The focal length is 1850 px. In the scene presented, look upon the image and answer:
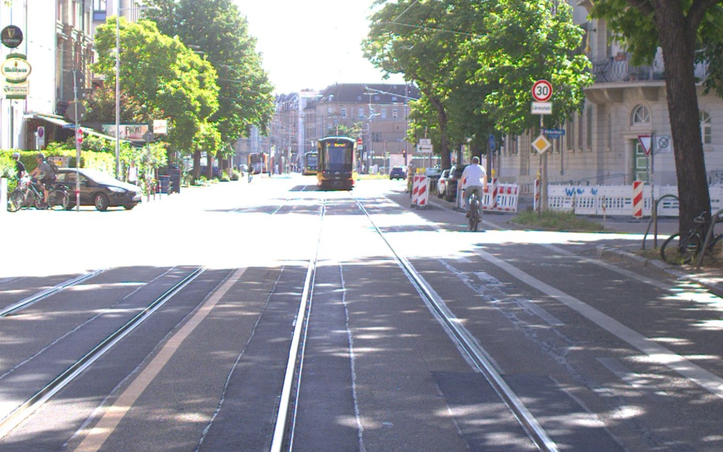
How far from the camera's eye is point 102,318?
18093 mm

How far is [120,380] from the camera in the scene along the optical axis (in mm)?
13114

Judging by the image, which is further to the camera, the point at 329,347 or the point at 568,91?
the point at 568,91

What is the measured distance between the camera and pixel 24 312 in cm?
1883

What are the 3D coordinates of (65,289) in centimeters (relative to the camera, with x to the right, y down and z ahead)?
(-357, 75, 2225)

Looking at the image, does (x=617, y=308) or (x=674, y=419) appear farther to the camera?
(x=617, y=308)

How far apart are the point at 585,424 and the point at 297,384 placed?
7.88ft

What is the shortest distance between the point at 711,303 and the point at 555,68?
31573 mm

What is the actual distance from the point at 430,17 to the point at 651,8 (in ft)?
142

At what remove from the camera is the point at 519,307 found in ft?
67.2

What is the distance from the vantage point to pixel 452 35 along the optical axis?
71.1 meters

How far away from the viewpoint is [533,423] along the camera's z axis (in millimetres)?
11354

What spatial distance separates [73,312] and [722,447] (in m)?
9.67

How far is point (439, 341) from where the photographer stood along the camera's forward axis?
16.3 meters

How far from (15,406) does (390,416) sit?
2.35 m

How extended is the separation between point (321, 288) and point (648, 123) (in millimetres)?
45514

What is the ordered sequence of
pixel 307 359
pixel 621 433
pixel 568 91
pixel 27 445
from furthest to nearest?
pixel 568 91, pixel 307 359, pixel 621 433, pixel 27 445

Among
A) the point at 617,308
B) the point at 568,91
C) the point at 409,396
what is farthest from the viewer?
the point at 568,91

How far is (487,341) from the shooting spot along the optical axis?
16455 mm

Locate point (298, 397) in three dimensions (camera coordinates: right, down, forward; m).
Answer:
(-0.41, 1.12, 12.15)

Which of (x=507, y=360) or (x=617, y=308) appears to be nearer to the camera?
(x=507, y=360)

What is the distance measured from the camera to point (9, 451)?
9.84 meters

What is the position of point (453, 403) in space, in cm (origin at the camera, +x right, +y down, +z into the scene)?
(59, 114, 1198)
